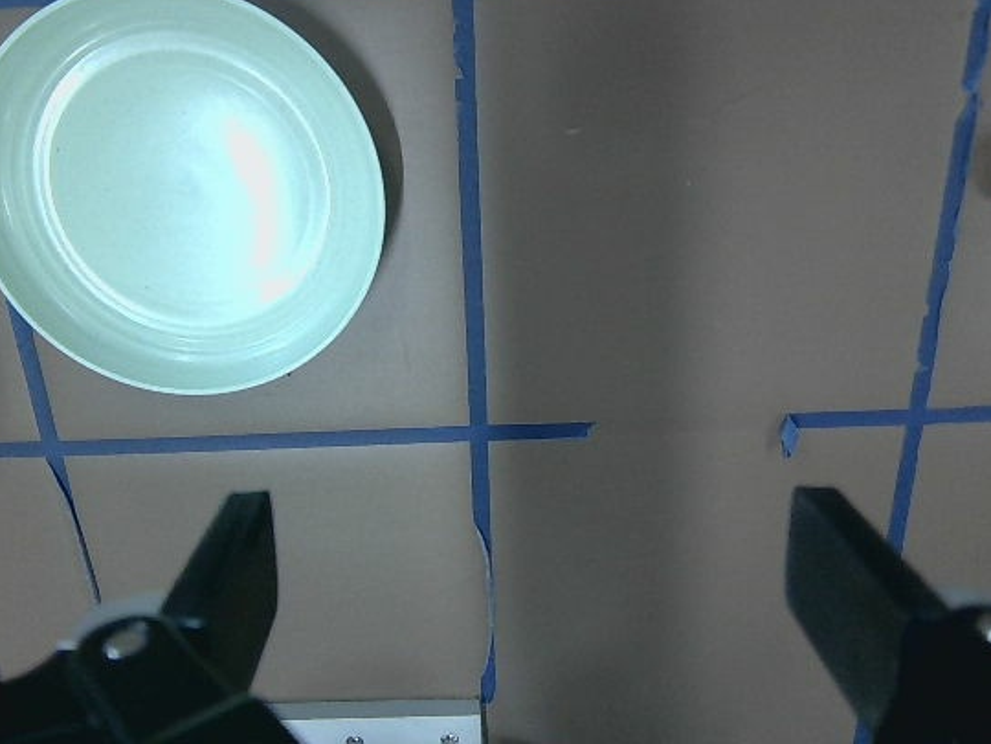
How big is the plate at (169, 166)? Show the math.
Physical span ≈ 19.5 cm
Edge pixels: (16, 31), (327, 342)
Span in the image = √((327 - 16)² + (342 - 31)²) = 440 px
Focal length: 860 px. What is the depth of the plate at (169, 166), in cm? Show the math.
Distance = focal length · physical span / span in the image = 860 · 19.5 / 440 = 38.1 cm
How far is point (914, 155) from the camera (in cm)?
41.4
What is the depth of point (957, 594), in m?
0.507
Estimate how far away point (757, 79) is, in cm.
40.2
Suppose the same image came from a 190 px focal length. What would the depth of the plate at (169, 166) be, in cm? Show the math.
Distance = focal length · physical span / span in the image = 190 · 19.5 / 440 = 8.4 cm
